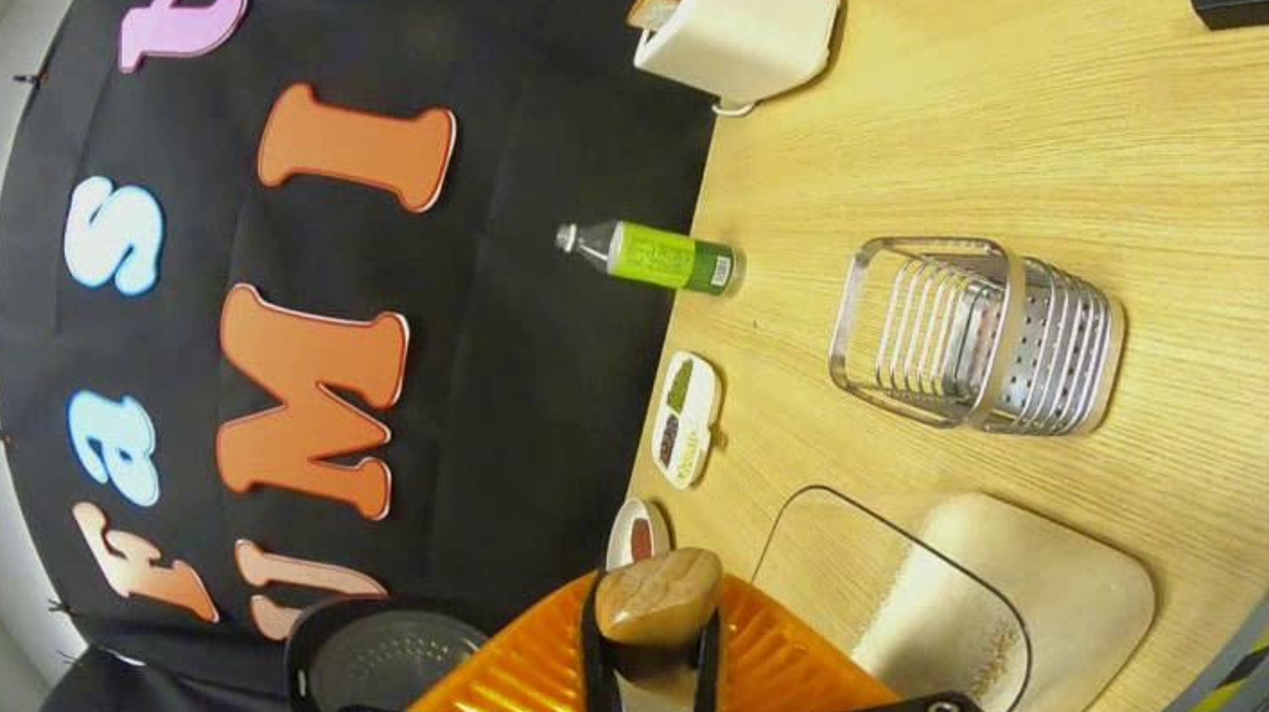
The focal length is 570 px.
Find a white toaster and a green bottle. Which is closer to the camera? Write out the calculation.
White toaster: at (735, 24), depth ≈ 43.7 cm
Green bottle: at (656, 255), depth ≈ 58.5 cm
Compare the depths: 43.7 < 58.5
Answer: white toaster
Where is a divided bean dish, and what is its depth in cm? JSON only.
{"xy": [688, 420], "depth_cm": 66.9}
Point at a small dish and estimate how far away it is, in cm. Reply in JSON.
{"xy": [638, 533], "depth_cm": 73.7}
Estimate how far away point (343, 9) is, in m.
0.67
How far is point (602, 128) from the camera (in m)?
0.80
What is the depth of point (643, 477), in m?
0.85
